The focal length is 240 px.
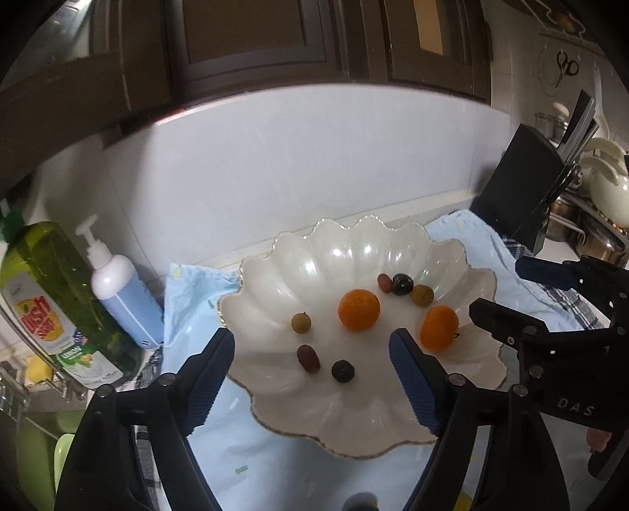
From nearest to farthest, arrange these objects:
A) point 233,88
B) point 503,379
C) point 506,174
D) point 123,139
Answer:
point 503,379, point 123,139, point 233,88, point 506,174

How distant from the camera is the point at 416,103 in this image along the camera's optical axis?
0.888 feet

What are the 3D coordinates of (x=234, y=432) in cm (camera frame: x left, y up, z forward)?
(7.2, -15.3, 17.8)

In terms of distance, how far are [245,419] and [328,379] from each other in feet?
0.29

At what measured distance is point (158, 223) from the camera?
0.24 m

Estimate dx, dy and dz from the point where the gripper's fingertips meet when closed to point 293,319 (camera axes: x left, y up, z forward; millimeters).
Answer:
(19, -21, 122)

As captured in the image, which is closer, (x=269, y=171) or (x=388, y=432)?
(x=388, y=432)

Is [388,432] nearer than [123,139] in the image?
Yes

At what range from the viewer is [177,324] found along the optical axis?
0.27 meters

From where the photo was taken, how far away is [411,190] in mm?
365

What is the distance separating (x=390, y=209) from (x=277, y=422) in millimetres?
336

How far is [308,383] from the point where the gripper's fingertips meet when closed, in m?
0.11

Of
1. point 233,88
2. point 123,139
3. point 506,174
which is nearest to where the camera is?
point 123,139

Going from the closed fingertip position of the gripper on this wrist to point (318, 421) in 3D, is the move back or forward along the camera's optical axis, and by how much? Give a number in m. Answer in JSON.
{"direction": "forward", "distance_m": 0.027}

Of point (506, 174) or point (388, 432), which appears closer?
point (388, 432)

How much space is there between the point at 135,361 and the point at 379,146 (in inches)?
17.21

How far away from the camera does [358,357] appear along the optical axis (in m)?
0.23

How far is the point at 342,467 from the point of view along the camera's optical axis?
0.15 metres

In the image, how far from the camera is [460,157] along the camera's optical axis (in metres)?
0.36

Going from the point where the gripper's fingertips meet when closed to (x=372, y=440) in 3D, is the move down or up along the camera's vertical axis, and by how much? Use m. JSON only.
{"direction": "down", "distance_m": 0.079}

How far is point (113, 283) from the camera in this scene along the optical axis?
0.19m

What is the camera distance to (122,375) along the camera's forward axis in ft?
0.68

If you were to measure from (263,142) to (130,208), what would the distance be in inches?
6.77

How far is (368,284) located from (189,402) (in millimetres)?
265

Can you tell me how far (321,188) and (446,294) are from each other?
0.20 meters

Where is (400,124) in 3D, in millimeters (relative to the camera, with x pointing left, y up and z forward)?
(-126, 203, 285)

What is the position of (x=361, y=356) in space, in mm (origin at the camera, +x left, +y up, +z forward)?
(-51, -91, 231)
